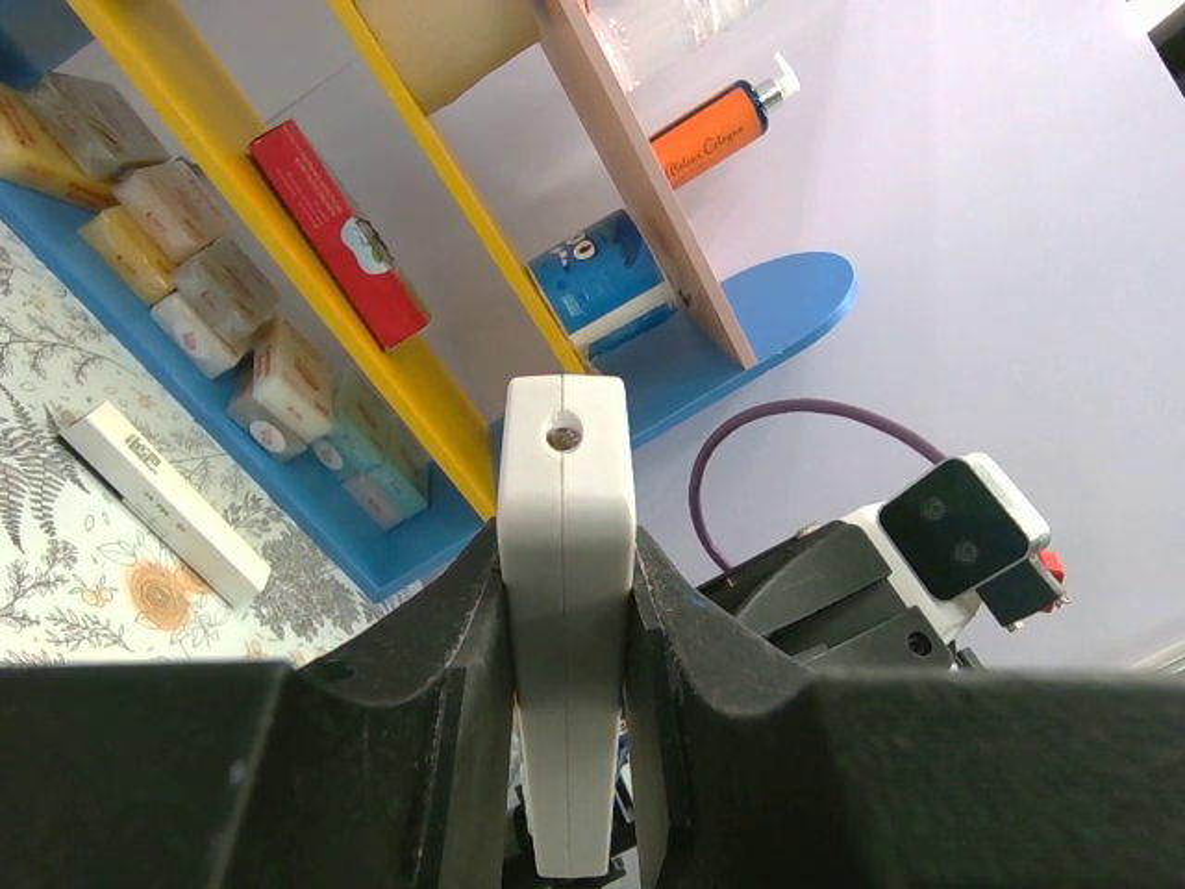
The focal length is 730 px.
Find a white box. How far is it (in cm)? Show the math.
Position in the image: (104, 439)
Edge pixels: (84, 418), (255, 593)
Apparent span = √((255 - 84)² + (593 - 418)²) = 245 px
Real span ≈ 14.8 cm
Distance = focal length · real span / apparent span = 730 · 14.8 / 245 = 44.1 cm
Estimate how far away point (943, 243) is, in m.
0.773
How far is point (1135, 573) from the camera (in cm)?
78.6
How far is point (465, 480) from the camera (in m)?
0.628
